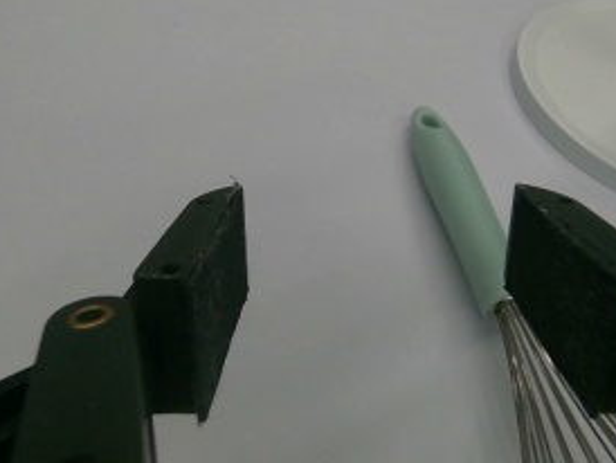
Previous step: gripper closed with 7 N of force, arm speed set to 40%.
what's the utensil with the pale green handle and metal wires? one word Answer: Whisk
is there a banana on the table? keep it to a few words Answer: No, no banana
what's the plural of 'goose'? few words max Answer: Geese
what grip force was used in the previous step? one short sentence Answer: The gripper closed with 7 N of force.
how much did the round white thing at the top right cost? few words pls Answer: Can't tell from the photo
Can you estimate how wide the mint-green handle at x=459, y=207 actually is? No need to be exact. Answer: 2 centimeters
What's the camera's distance to the mint-green handle at x=459, y=207? No need to be exact. Answer: 21 centimeters
